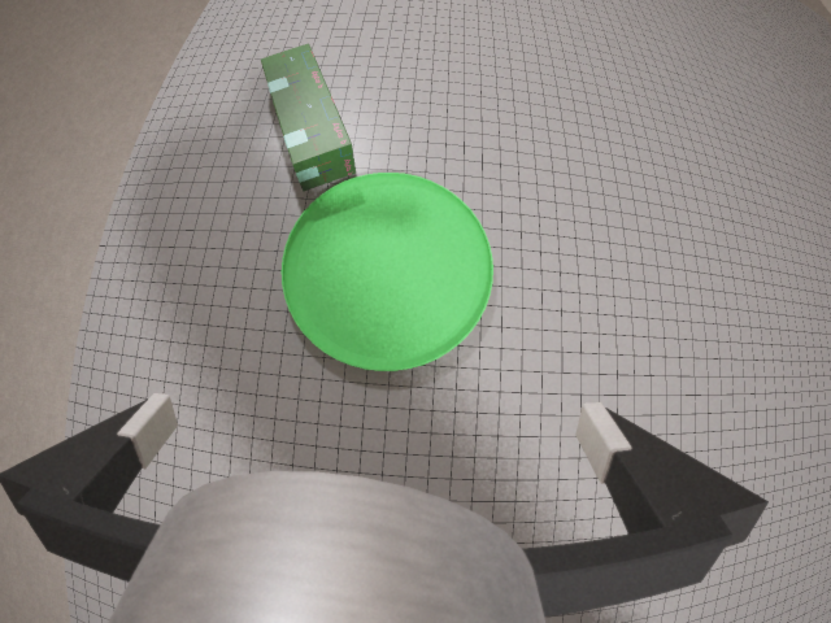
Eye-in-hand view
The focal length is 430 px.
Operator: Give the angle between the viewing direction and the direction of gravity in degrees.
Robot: 15 degrees
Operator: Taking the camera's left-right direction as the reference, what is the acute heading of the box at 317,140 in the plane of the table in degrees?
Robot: 68 degrees
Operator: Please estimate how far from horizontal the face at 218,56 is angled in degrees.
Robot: 0 degrees
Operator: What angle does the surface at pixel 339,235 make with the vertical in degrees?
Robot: 90 degrees
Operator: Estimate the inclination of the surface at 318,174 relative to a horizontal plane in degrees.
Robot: 90 degrees
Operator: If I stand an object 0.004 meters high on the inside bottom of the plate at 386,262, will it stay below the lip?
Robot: yes
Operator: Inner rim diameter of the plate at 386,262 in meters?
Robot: 0.135 meters
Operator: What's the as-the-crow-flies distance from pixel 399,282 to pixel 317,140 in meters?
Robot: 0.109 meters
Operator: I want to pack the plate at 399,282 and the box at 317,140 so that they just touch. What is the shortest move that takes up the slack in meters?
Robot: 0.009 meters
